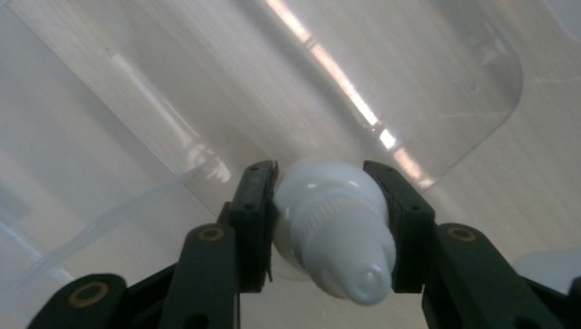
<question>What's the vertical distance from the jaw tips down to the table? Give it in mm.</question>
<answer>51</answer>
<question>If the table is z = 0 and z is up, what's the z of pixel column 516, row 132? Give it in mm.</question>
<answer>0</answer>
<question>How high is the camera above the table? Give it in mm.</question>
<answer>160</answer>
